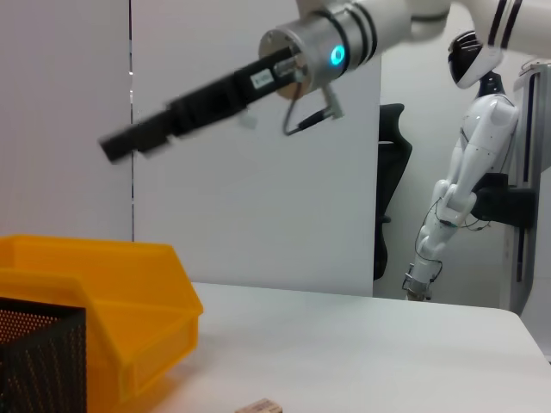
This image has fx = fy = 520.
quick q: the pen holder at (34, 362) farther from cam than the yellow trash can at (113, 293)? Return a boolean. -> false
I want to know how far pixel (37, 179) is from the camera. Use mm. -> 661 millimeters
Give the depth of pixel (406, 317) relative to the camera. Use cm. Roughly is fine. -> 68 centimeters
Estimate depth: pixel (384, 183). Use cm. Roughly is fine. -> 218 centimeters
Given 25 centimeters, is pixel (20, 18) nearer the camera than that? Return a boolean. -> false
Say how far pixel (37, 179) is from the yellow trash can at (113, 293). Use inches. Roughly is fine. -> 9 inches
